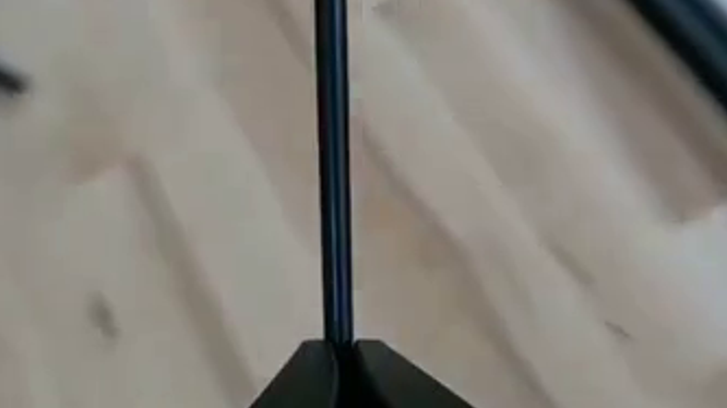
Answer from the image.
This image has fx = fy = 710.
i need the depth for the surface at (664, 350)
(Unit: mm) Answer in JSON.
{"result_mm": 284}
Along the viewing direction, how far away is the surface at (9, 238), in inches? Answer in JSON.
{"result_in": 13.0}
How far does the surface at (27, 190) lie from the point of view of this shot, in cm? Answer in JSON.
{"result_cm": 33.6}
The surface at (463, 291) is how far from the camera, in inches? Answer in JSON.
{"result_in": 11.8}
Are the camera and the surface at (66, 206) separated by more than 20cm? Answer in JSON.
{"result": true}
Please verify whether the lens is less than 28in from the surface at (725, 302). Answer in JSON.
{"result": true}
